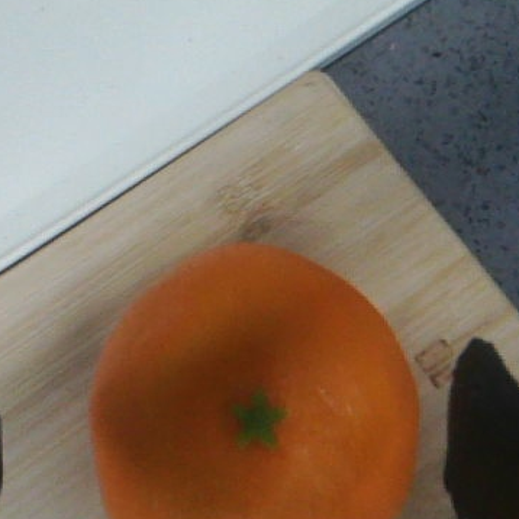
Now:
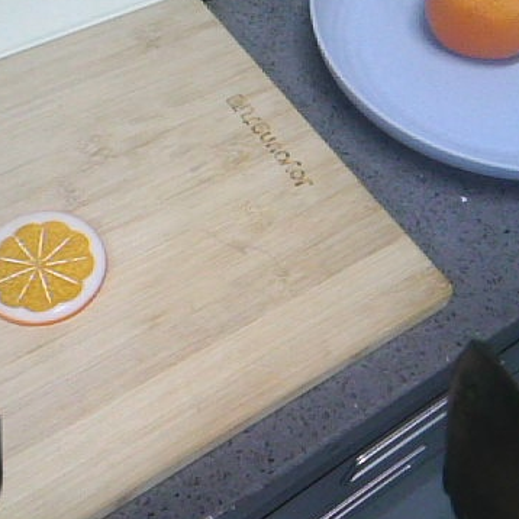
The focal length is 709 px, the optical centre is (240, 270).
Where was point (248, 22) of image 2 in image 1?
[427, 101]
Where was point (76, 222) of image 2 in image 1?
out of view
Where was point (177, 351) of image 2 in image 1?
out of view
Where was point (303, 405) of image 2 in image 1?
out of view
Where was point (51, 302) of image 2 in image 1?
out of view
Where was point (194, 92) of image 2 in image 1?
hidden
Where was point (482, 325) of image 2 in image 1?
out of view
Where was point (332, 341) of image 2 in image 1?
out of view
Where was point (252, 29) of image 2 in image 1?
[438, 122]
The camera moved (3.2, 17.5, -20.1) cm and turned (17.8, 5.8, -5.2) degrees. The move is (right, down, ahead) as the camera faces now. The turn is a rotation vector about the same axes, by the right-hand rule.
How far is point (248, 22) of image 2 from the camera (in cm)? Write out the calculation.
Same point in image 1: (427, 101)
Lens distortion: small
Corrected for the turn = (427, 101) rotated by (-17.8, -5.8, 5.2) degrees = (353, 339)
Parallax in y = 339 - 22 = 317 px
Pixels from centre = 339 - 270 = 69 px
Depth = (focal length × move down - pixels from centre × move ahead) / parallax = (709 × 17.5 - 69 × (-20.1)) / 317 = (12407.5 - (-1386.9)) / 317 = 13794.4 / 317 = 43.5 cm
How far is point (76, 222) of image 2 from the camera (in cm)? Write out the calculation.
Same point in image 1: out of view, so can't triangulate
Depth by eye ≈ 33.4 cm
